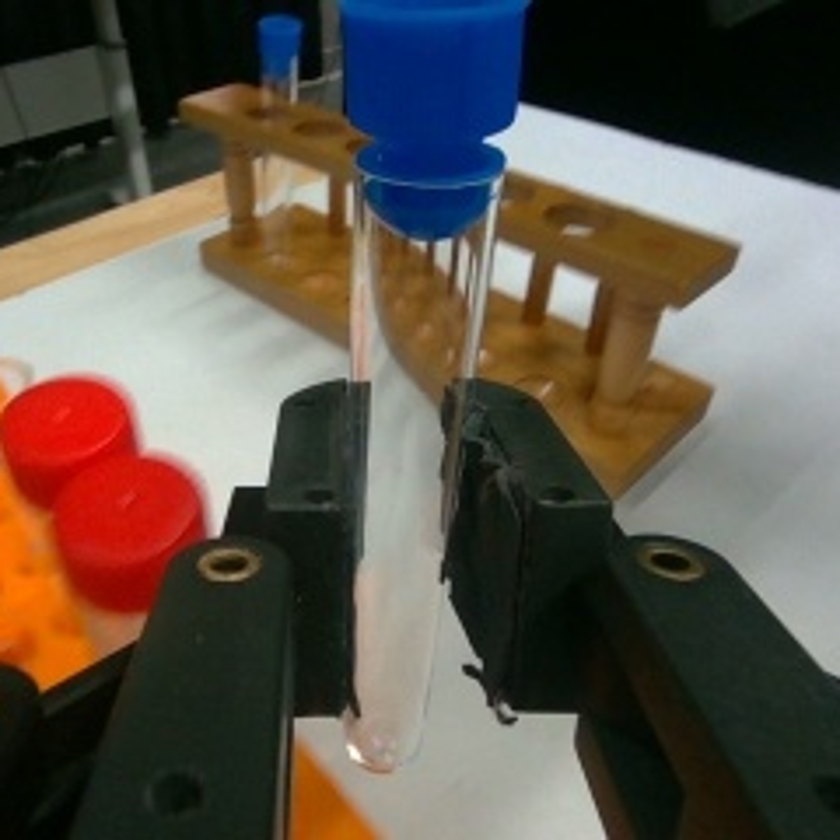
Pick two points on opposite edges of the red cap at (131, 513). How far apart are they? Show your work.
Actual size ≈ 2.0 cm
Endpoints: (76, 587), (169, 464)
Size in pixels = sqrt((169 - 76)^2 + (587 - 464)^2) = 154 px
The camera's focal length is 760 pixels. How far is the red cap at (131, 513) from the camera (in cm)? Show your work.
Depth = focal length * actual size / size in pixels = 760 * 2.0 / 154 = 9.9 cm
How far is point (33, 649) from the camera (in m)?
0.168
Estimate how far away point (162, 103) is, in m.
2.296
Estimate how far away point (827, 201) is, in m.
0.438
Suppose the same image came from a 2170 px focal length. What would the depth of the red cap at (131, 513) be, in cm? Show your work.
Depth = focal length * actual size / size in pixels = 2170 * 2.0 / 154 = 28.2 cm
